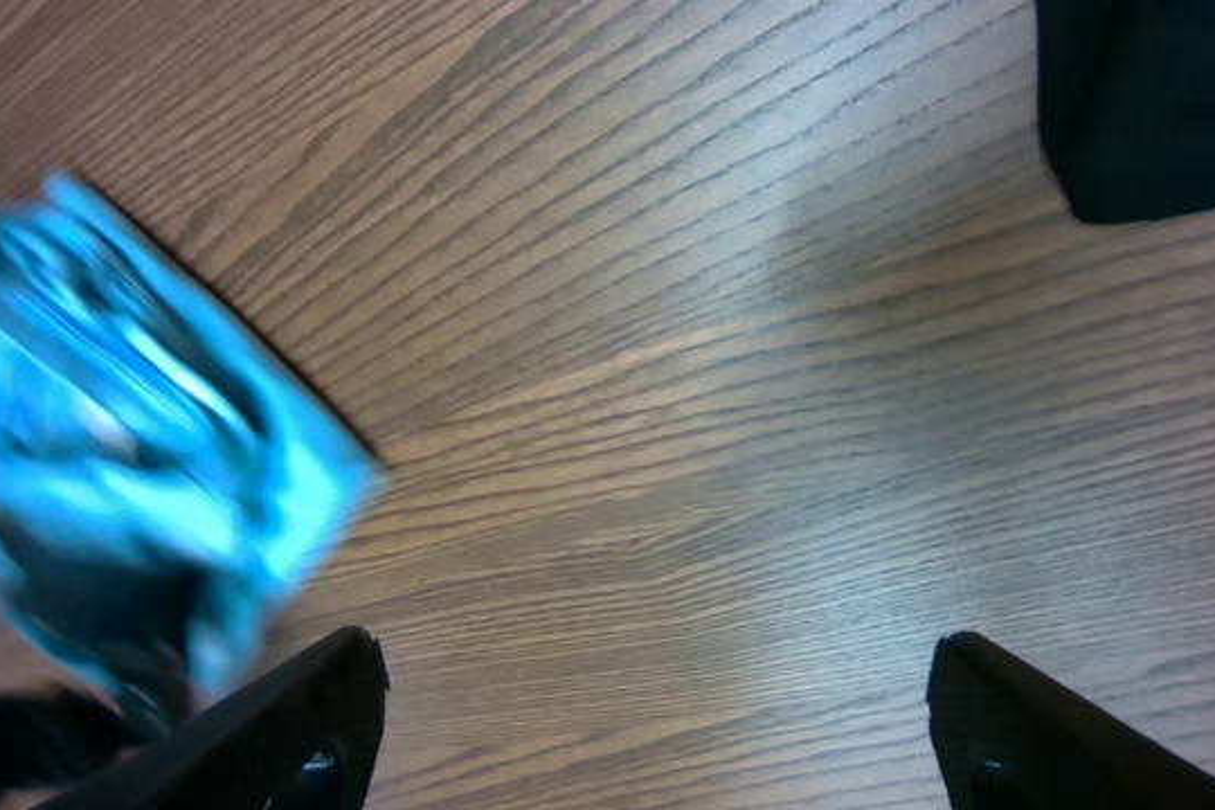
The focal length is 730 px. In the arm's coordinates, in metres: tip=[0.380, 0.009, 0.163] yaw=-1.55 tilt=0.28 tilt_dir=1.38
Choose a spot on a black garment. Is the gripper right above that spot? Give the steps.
Black garment: at (1209, 93)
Going straight down, the gripper lands at: (792, 329)
Offset right in the image ≈ 0.100 m
Offset up in the image ≈ 0.074 m
Image right, in the arm's axes = (cos(yaw), sin(yaw)) = (cos(-1.55), sin(-1.55)) = (0.021, -1.000)
Image up, in the arm's axes = (-sin(yaw), cos(yaw)) = (1.000, 0.021)
Move = offset right × image right + offset up × image up = 0.100 × (0.021, -1.000) + 0.074 × (1.000, 0.021) = (0.076, -0.098) m
Target = tip + move = (0.380, 0.009) + (0.076, -0.098) = (0.456, -0.089) m
Length of the move = √(0.076² + (-0.098)²) = 0.124 m
Lined up (within 0.02 m)? 0.124 ≥ 0.02, so no
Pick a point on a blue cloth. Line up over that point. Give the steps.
Blue cloth: at (145, 442)
Going straight down, the gripper lands at: (792, 329)
Offset right in the image ≈ -0.298 m
Offset up in the image ≈ -0.077 m
Image right, in the arm's axes = (cos(yaw), sin(yaw)) = (cos(-1.55), sin(-1.55)) = (0.021, -1.000)
Image up, in the arm's axes = (-sin(yaw), cos(yaw)) = (1.000, 0.021)
Move = offset right × image right + offset up × image up = -0.298 × (0.021, -1.000) + (-0.077) × (1.000, 0.021) = (-0.083, 0.296) m
Target = tip + move = (0.380, 0.009) + (-0.083, 0.296) = (0.297, 0.305) m
Length of the move = √((-0.083)² + 0.296²) = 0.307 m
Already lined up (within 0.02 m)? 0.307 ≥ 0.02, so no
